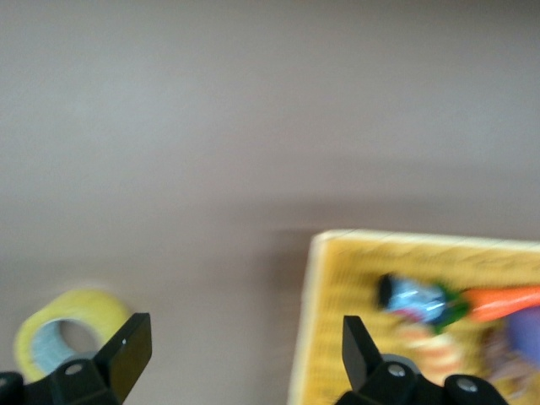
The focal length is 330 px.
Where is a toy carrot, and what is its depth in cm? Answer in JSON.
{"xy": [498, 303], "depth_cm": 41.0}
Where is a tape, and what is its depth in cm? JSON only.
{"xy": [42, 349], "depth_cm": 39.3}
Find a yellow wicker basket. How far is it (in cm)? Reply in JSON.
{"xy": [349, 261], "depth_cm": 41.9}
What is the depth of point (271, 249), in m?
0.42
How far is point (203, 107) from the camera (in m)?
0.39
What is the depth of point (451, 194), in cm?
42.4
